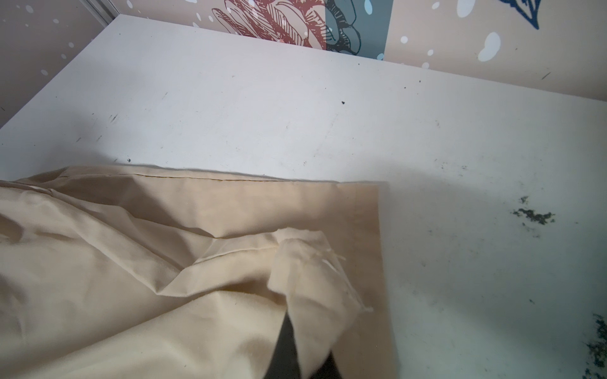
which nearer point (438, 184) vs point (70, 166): Point (438, 184).
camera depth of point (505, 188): 197mm.
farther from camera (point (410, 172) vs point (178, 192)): Point (178, 192).
